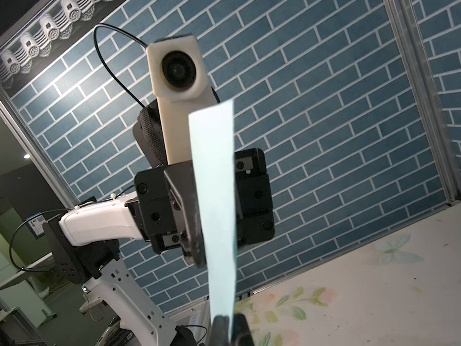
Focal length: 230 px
(1) Is the closest approach of the TCP's axis to the strip at (213, 191) within 20 millimetres? Write 1 for yes and 0 for no.
Solution: 0
(2) What forward distance along the gripper's axis separates the fingertips from the strip at (213, 191) (mm)? Use a full sentence.
Solution: In the gripper's forward direction, the gap from the tips to the strip at (213, 191) measures 8 millimetres.
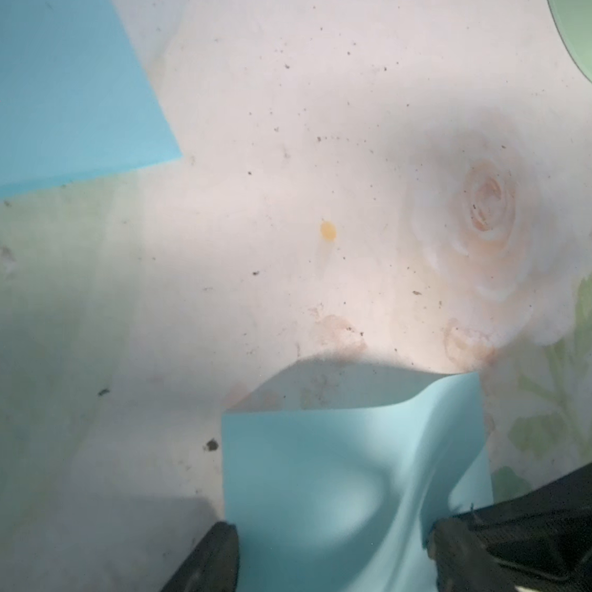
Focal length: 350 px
(3) What forward distance along the gripper's axis separates the fingertips from the square paper at (334, 478) (mm)? Use a full sentence.
Solution: In the gripper's forward direction, the gap from the tips to the square paper at (334, 478) measures 16 millimetres.
